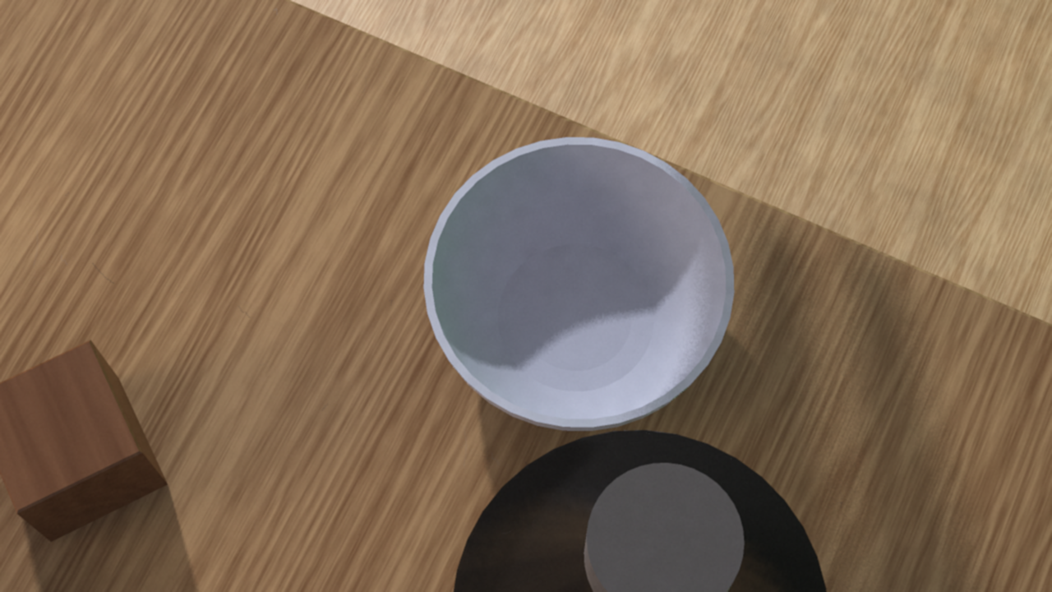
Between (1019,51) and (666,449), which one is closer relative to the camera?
(666,449)

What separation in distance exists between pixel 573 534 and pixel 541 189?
319 mm

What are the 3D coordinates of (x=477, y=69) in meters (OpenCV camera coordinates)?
(-0.046, -0.216, 1.647)

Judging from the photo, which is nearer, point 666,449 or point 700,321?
point 666,449

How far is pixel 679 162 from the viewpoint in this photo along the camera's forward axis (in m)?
1.613

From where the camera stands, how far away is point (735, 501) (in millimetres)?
379

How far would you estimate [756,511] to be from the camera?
0.386 m

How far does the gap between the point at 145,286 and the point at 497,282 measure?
0.455ft

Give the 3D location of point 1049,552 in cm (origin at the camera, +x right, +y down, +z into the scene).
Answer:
(19.5, 9.5, 64.3)

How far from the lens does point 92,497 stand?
0.624 m

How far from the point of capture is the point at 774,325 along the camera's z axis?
26.53 inches

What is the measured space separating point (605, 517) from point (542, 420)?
0.281 metres

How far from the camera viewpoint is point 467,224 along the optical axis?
655mm

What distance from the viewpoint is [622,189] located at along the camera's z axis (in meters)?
0.665

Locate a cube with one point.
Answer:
(72,443)

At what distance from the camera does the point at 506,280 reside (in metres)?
0.674

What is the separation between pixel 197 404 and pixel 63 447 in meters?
0.067

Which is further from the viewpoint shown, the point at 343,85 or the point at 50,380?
the point at 343,85
